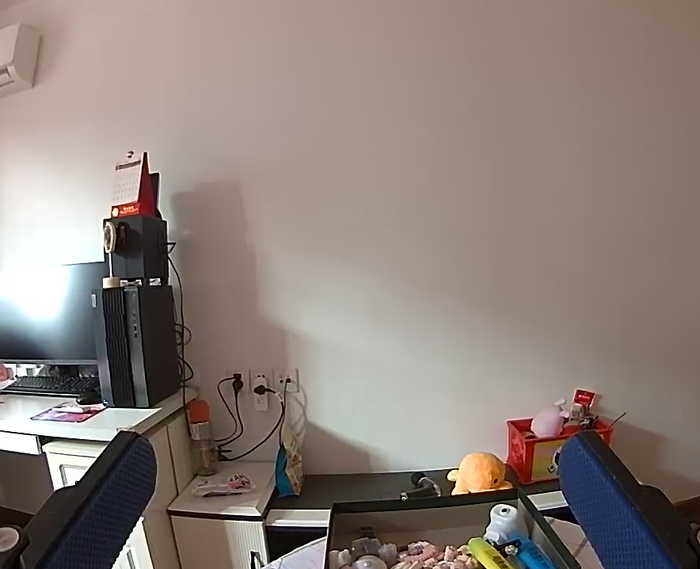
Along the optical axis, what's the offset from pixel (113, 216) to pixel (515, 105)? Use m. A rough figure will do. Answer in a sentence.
The range offset of pixel (515, 105) beyond pixel (113, 216) is 0.2 m.
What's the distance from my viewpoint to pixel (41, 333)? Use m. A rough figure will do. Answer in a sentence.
The camera sees pixel (41, 333) at a depth of 1.5 m.
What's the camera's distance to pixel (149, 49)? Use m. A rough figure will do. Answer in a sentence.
From where the picture was taken, pixel (149, 49) is about 1.7 m away.
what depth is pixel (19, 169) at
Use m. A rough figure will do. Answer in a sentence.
The estimated depth of pixel (19, 169) from the camera is 1.7 m.
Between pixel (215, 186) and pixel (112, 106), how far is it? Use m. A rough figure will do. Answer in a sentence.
Pixel (215, 186) lies at a distance from pixel (112, 106) of about 0.6 m.
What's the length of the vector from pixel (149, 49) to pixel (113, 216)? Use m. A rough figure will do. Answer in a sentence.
The distance from pixel (149, 49) to pixel (113, 216) is 0.8 m.
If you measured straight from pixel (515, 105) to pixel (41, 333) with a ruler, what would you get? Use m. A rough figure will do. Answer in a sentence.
Pixel (41, 333) lies at a distance from pixel (515, 105) of about 1.9 m.
